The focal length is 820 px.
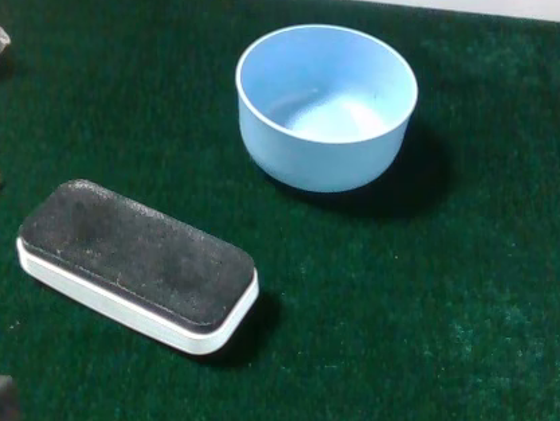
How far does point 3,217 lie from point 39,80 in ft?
0.414

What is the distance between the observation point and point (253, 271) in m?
0.436

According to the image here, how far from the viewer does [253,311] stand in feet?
1.495

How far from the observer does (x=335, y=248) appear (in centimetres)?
49.0

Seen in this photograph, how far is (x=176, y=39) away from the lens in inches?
24.26

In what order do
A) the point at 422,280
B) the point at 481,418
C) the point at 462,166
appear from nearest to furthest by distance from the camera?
the point at 481,418 → the point at 422,280 → the point at 462,166

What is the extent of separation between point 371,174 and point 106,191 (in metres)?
0.160

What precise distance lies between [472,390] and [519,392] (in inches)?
1.01

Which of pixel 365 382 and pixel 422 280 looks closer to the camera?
pixel 365 382

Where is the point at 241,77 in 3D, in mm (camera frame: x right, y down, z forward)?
(-24, -82, 508)

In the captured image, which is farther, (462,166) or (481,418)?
(462,166)

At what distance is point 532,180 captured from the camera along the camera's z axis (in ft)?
1.770

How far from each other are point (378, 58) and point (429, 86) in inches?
2.81

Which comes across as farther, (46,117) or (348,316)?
(46,117)

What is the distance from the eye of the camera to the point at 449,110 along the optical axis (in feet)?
1.911

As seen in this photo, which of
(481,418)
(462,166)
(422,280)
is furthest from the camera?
(462,166)

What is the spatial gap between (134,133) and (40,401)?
0.198 metres

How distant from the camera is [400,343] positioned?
0.448 meters

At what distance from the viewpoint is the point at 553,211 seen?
522mm

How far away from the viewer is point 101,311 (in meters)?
0.445

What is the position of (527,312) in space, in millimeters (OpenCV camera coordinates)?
(142, 59, 467)

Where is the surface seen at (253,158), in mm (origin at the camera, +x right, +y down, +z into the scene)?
(-17, -33, 523)

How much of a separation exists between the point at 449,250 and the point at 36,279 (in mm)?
240
